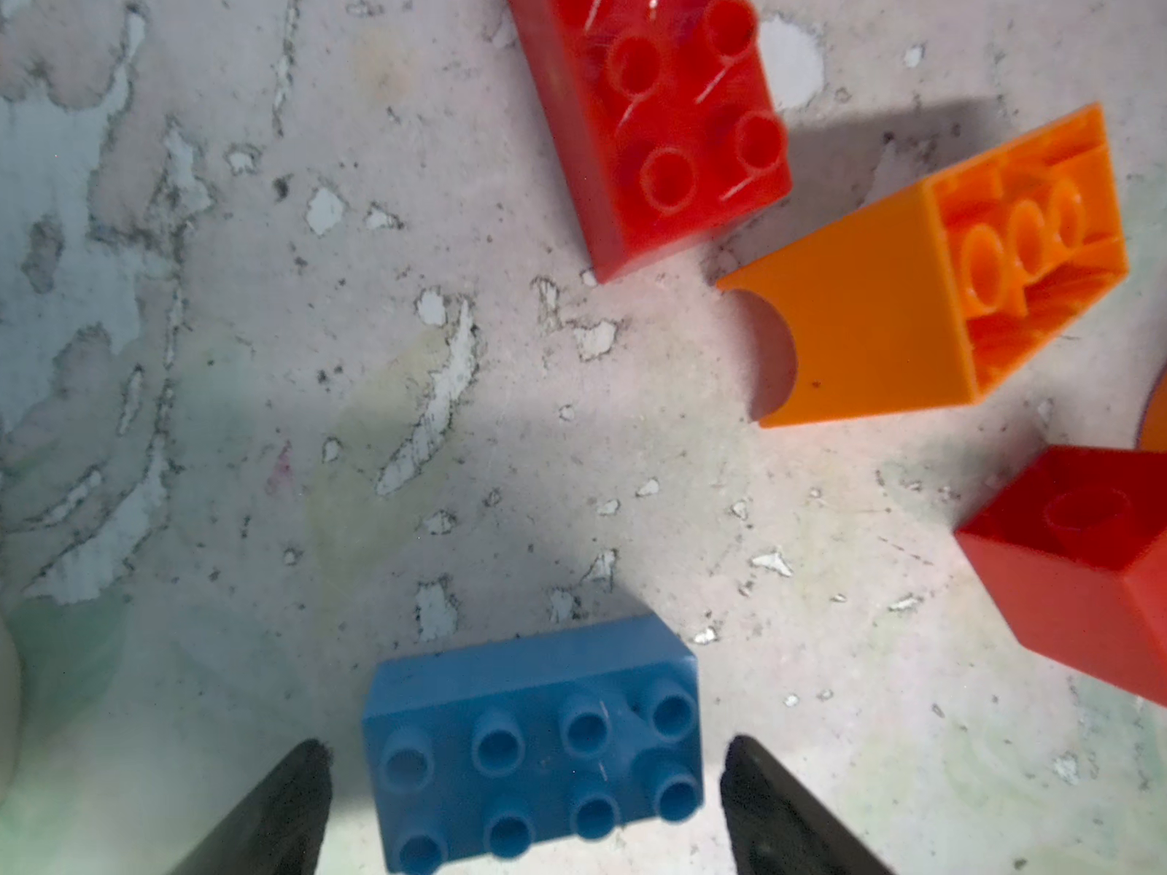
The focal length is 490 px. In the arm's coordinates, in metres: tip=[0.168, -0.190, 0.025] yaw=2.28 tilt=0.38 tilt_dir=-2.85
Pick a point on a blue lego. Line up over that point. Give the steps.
Blue lego: at (534, 743)
Where the gripper would land: (524, 746)
Gap right in the picture ≈ 0.001 m
Gap up in the picture ≈ 0.006 m
Picture right, in the arm's axes = (cos(yaw), sin(yaw)) = (cos(2.28), sin(2.28)) = (-0.651, 0.759)
Picture up, in the arm's axes = (-sin(yaw), cos(yaw)) = (-0.759, -0.651)
Move = gap right × picture right + gap up × picture up = 0.001 × (-0.651, 0.759) + 0.006 × (-0.759, -0.651) = (-0.005, -0.003) m
Target = tip + move = (0.168, -0.190) + (-0.005, -0.003) = (0.163, -0.193) m
Length of the move = √((-0.005)² + (-0.003)²) = 0.006 m
Lined up before the move (within 0.02 m)? 0.006 < 0.02, so yes
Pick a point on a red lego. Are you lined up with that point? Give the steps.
Red lego: at (658, 129)
Where the gripper would land: (524, 746)
Gap right in the picture ≈ 0.021 m
Gap up in the picture ≈ 0.103 m
Picture right, in the arm's axes = (cos(yaw), sin(yaw)) = (cos(2.28), sin(2.28)) = (-0.651, 0.759)
Picture up, in the arm's axes = (-sin(yaw), cos(yaw)) = (-0.759, -0.651)
Move = gap right × picture right + gap up × picture up = 0.021 × (-0.651, 0.759) + 0.103 × (-0.759, -0.651) = (-0.092, -0.051) m
Target = tip + move = (0.168, -0.190) + (-0.092, -0.051) = (0.076, -0.241) m
Length of the move = √((-0.092)² + (-0.051)²) = 0.105 m
Lined up (within 0.02 m)? 0.105 ≥ 0.02, so no
